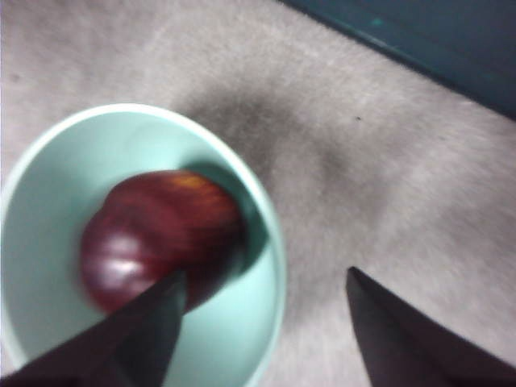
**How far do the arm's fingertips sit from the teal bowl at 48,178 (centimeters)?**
Approx. 9.2 centimeters.

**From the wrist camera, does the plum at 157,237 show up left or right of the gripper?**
Left.

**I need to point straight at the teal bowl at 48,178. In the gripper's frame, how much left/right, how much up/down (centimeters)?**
8.3 centimeters left; 2.7 centimeters up.

